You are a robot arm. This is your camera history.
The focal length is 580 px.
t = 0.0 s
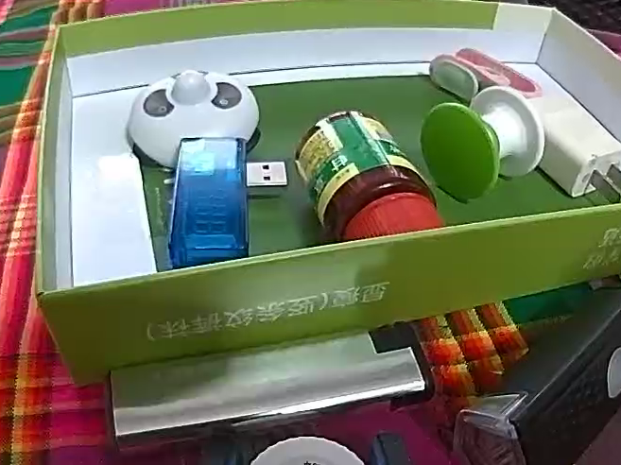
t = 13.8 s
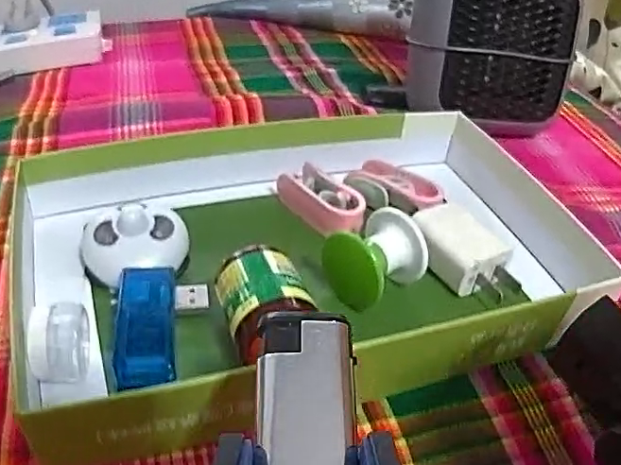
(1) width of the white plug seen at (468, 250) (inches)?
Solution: 1.8 in
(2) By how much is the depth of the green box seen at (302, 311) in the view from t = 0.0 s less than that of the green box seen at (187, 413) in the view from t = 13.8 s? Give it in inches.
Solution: 1.3 in
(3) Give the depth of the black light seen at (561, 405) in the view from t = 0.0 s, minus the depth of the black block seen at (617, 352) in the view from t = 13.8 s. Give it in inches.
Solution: -1.2 in
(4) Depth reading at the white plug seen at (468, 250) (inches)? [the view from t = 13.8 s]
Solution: 9.6 in
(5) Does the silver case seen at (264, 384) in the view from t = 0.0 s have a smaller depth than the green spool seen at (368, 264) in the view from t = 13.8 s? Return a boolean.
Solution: true
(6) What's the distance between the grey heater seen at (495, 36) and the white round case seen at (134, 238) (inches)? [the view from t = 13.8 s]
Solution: 9.8 in
